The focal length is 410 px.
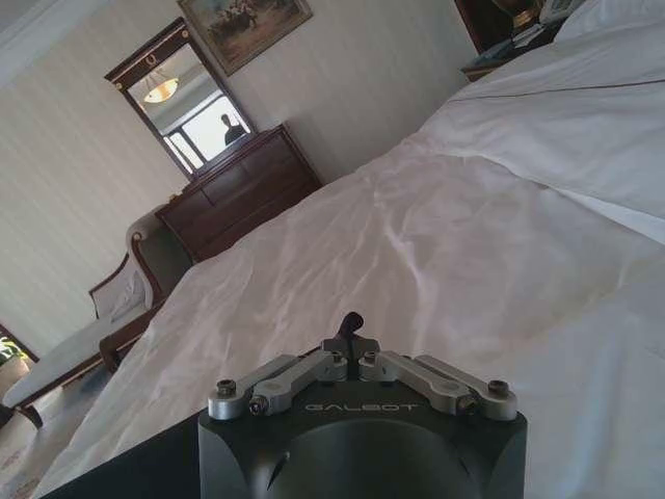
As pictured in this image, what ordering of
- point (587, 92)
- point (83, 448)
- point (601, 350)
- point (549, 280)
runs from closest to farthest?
point (601, 350) < point (549, 280) < point (587, 92) < point (83, 448)

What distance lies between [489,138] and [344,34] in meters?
2.69

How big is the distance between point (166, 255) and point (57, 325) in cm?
156.7

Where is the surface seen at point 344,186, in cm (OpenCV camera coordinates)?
(5.5, -22.6, 138.8)

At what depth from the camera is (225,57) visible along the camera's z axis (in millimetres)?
3061

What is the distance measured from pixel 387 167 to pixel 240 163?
5.984 feet

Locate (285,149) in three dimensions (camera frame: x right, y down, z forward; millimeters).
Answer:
(-301, -729, 2855)

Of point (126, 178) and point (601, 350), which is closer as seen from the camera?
point (601, 350)

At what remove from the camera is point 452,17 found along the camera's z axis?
302.7 centimetres

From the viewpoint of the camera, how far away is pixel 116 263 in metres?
3.59

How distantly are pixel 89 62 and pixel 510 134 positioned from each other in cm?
336.6

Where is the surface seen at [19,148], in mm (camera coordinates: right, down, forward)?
(-2460, -837, 3211)

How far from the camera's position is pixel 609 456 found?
0.27m

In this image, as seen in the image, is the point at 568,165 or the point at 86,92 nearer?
the point at 568,165

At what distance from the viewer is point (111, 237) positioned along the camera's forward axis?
3.51m

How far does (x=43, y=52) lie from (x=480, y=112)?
3417 mm

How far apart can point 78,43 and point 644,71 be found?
3.57 metres

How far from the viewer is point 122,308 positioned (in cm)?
300.8

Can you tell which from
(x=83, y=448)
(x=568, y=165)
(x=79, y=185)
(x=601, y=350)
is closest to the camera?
(x=601, y=350)

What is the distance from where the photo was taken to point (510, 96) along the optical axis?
891 mm

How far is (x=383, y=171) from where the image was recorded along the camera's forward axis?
4.207 ft

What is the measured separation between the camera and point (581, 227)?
1.580ft
